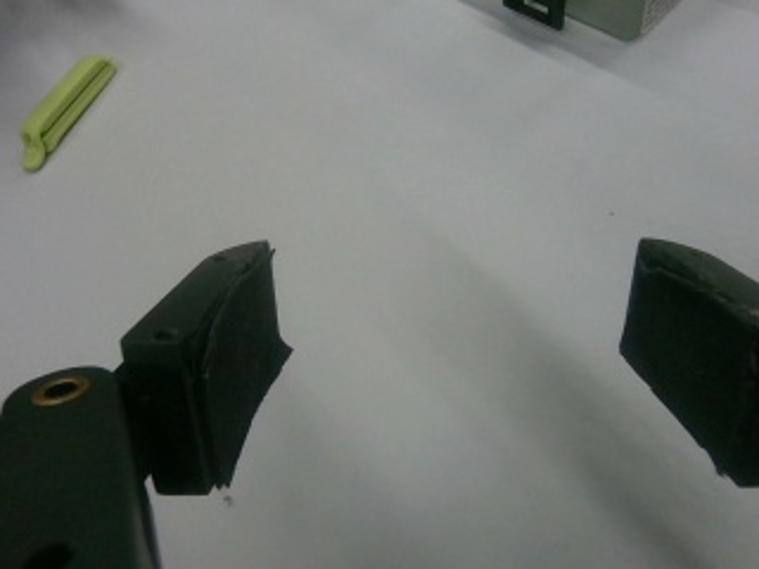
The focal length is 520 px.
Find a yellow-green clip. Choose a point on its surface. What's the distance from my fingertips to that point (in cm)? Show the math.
Where the fingertips would meet: at (455, 314), depth ≈ 11.2 cm
Yellow-green clip: at (58, 112), depth ≈ 23.7 cm
Forward = object depth - fingertip depth = 23.7 - 11.2 = 12.5 cm
Right of the fingertips ≈ -17.4 cm
Down from the fingertips ≈ -8.6 cm
Distance = sqrt(forward^2 + right^2 + down^2) = sqrt(12.5^2 + (-17.4)^2 + (-8.6)^2) = 23.1 cm
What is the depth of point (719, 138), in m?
0.157
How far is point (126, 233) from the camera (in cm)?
20.6
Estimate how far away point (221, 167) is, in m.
0.208
